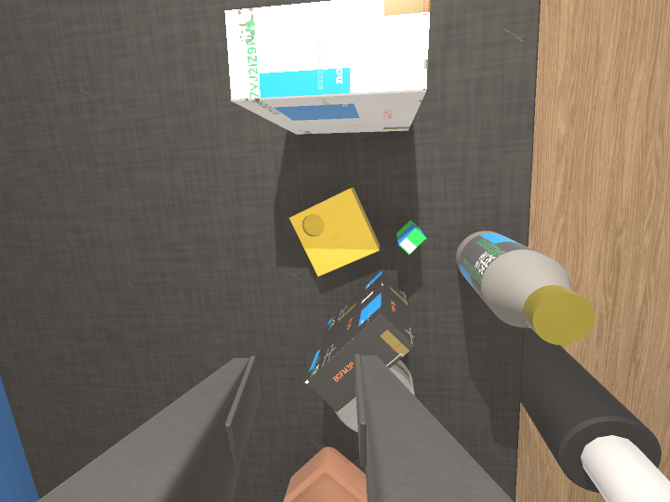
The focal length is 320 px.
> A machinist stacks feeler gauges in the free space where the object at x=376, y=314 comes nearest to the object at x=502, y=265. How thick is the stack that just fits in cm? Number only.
6
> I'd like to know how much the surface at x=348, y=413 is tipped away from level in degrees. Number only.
0
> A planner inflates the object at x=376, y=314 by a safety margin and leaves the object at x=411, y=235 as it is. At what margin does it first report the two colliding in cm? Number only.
4
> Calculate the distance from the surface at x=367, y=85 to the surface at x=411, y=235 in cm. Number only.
13
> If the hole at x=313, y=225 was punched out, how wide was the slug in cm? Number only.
2
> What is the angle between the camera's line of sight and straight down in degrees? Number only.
15
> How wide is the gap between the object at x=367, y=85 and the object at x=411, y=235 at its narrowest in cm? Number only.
8
